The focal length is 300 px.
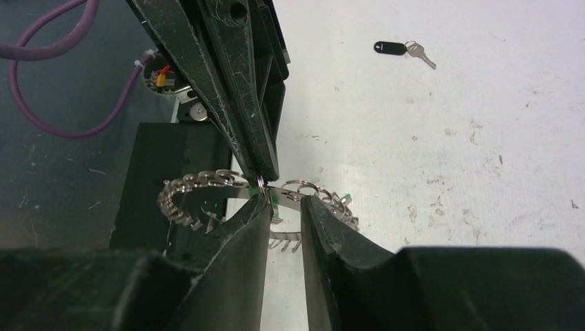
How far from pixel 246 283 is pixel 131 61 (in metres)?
0.493

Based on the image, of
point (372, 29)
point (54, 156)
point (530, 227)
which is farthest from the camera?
point (372, 29)

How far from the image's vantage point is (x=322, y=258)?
2.85 inches

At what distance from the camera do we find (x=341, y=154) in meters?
0.391

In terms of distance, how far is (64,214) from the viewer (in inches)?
14.79

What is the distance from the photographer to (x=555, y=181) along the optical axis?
14.36 inches

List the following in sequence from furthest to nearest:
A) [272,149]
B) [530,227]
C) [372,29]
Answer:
[372,29], [530,227], [272,149]

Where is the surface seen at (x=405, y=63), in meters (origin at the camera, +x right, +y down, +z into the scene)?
(0.170, -0.149, 0.439)

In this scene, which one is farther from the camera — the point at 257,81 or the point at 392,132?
the point at 392,132

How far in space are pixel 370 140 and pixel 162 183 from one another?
0.906 ft

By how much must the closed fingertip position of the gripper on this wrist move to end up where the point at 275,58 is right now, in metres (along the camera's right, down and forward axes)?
(-0.006, -0.083, 0.035)

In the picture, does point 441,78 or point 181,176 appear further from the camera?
point 441,78

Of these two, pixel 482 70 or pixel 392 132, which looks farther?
pixel 482 70

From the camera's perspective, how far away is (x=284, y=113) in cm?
41.7

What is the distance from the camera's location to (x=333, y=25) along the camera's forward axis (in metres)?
0.473

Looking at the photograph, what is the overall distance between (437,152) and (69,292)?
0.416m

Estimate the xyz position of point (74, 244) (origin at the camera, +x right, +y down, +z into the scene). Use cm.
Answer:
(-26.3, 9.7, 36.1)

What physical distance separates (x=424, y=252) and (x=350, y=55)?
18.00 inches

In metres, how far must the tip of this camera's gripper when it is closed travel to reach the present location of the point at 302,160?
0.243

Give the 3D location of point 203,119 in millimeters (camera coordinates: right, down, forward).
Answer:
(-119, -62, 412)

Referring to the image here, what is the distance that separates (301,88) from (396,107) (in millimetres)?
136

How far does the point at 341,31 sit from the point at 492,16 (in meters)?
0.240

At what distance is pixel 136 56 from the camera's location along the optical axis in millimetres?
466

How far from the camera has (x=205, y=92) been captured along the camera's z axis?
0.144m

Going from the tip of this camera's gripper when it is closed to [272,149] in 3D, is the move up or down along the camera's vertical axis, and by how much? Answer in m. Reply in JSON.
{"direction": "up", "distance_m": 0.026}

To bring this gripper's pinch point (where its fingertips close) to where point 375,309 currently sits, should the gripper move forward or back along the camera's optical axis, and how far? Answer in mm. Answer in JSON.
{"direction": "back", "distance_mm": 110}

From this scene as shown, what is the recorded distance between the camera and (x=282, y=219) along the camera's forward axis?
35.7 cm
